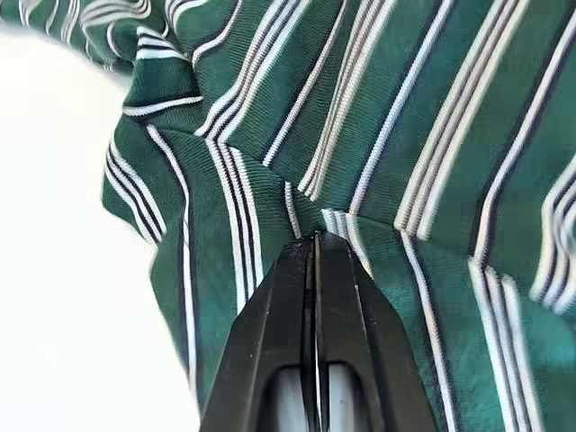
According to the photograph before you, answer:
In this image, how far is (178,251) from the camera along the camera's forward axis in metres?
0.108

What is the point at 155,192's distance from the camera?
119mm

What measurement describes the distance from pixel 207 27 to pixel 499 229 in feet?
0.451

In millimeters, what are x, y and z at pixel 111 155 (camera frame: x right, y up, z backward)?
(-87, 35, -127)

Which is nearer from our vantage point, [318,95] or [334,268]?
[334,268]

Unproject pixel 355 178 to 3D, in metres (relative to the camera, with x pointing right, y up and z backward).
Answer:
(0.022, 0.019, -0.100)

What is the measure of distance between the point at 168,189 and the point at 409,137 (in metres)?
0.098

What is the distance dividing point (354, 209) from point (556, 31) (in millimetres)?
86

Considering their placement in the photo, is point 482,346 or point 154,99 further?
point 154,99

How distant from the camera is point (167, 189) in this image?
0.116 m

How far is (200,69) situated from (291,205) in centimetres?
7.4

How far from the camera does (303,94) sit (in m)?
0.106

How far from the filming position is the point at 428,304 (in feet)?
0.297

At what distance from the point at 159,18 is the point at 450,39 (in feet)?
0.413

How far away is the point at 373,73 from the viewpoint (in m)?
0.095

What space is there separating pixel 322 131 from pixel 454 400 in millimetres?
99

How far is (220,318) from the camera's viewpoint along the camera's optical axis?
9.8 centimetres

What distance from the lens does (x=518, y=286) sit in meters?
0.089

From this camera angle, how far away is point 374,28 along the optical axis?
9.3 centimetres

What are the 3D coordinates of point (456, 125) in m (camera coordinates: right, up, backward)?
(0.055, 0.036, -0.093)
